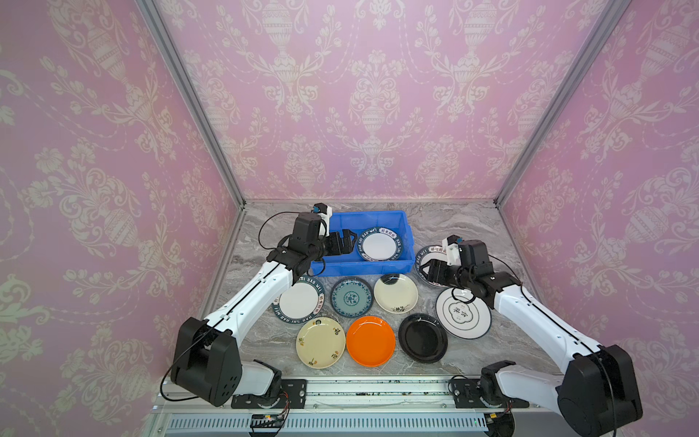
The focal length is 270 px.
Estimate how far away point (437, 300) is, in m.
0.92
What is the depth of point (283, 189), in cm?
122.9
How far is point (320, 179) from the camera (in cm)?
118.1
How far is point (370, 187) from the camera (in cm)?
121.3
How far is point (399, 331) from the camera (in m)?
0.85
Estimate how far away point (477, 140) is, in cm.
102.9
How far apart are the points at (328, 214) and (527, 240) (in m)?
0.85
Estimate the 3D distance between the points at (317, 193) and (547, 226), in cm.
92.0
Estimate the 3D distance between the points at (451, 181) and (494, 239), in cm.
30.1
